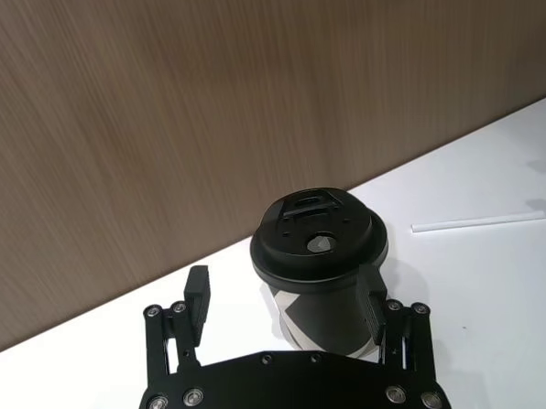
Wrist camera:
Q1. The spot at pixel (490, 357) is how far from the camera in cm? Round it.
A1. 22

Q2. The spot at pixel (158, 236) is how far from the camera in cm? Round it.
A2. 38

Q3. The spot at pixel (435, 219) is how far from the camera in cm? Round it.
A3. 35

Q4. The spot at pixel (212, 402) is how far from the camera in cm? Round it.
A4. 11

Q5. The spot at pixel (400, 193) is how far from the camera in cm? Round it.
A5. 40

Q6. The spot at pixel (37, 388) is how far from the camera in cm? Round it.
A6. 29

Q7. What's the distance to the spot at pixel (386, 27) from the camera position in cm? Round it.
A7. 40

